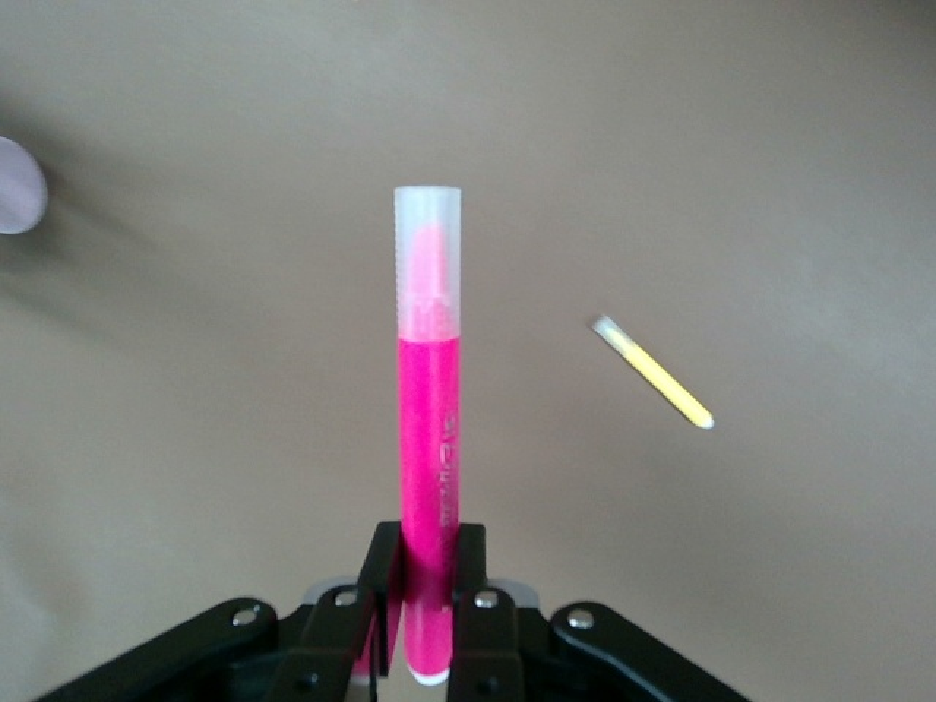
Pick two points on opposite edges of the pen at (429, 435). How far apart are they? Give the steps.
Real size ≈ 1.5 cm
Edges: (399, 435), (459, 435)
Size in pixels = 459 - 399 = 60 px
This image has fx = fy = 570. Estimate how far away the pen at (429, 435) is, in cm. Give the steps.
Depth = focal length × real size / size in pixels = 570 × 1.5 / 60 = 14.2 cm
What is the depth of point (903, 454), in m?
0.488
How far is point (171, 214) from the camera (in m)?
0.491
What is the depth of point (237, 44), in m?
0.454
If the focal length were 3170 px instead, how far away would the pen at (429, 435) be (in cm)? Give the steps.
Depth = focal length × real size / size in pixels = 3170 × 1.5 / 60 = 79.2 cm
